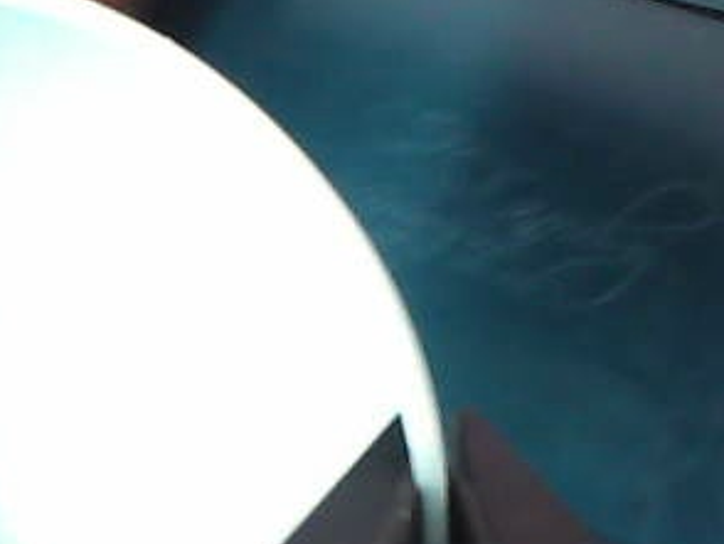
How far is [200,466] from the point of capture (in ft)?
0.493

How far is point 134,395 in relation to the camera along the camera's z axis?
153 millimetres

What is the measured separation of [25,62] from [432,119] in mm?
189

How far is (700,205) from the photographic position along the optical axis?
0.281 meters

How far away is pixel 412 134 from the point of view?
1.013 ft

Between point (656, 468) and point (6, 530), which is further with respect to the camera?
point (656, 468)

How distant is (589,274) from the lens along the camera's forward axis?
0.942 ft

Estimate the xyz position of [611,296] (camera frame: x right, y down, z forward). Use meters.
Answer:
(0.064, 0.006, 0.284)

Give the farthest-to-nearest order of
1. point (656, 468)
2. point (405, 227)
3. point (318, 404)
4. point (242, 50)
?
point (242, 50) > point (405, 227) > point (656, 468) > point (318, 404)

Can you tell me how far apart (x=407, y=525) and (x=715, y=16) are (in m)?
0.225

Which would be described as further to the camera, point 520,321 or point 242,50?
point 242,50

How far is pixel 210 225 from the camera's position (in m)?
0.141

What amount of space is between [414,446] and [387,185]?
0.687 feet

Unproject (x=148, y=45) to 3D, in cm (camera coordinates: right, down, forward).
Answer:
(-2.0, -2.2, 10.6)

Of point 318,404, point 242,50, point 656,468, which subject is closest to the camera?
point 318,404

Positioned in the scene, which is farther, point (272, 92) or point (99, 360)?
point (272, 92)

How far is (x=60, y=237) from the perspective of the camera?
5.84 inches

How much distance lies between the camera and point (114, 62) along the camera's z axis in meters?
0.124

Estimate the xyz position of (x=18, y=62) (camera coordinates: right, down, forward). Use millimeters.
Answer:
(-39, -24, 129)

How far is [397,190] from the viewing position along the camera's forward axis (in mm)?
307

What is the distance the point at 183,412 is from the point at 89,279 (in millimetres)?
22

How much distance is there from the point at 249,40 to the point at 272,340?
0.668 feet

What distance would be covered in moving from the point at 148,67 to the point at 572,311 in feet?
0.619
